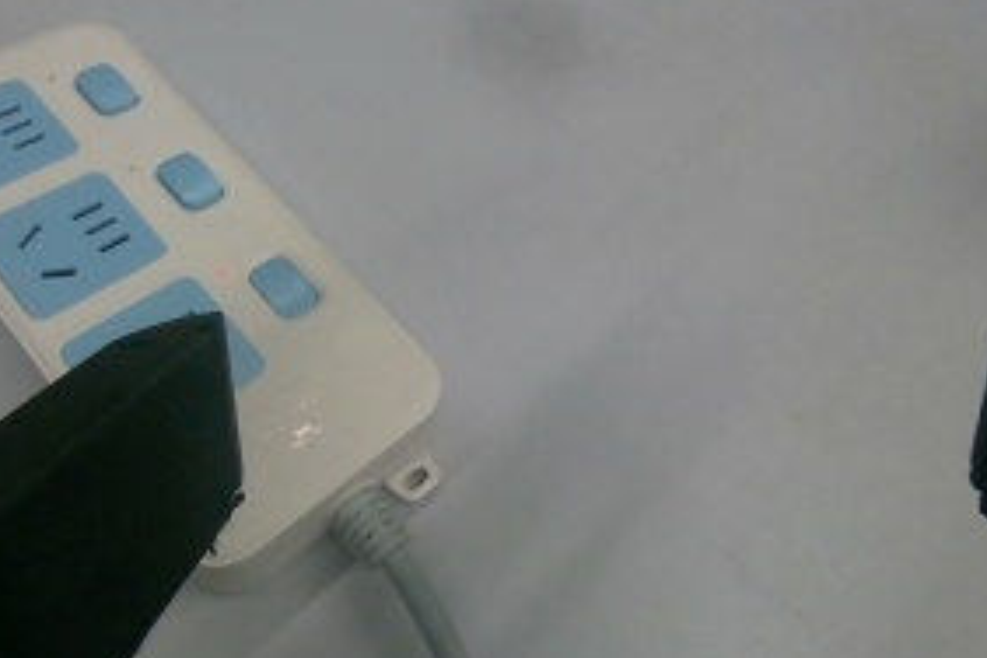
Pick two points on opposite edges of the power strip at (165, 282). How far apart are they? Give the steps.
Real size ~ 6.9 cm
Edge pixels: (47, 373), (275, 199)
Size in the image = sqrt((275 - 47)**2 + (373 - 199)**2) = 287 px
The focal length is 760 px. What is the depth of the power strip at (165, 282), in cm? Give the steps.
Depth = focal length * real size / size in the image = 760 * 6.9 / 287 = 18.3 cm
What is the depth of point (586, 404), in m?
0.226
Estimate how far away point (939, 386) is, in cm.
25.5
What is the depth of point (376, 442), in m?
0.178
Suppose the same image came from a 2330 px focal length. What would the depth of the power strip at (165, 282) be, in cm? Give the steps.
Depth = focal length * real size / size in the image = 2330 * 6.9 / 287 = 56.0 cm
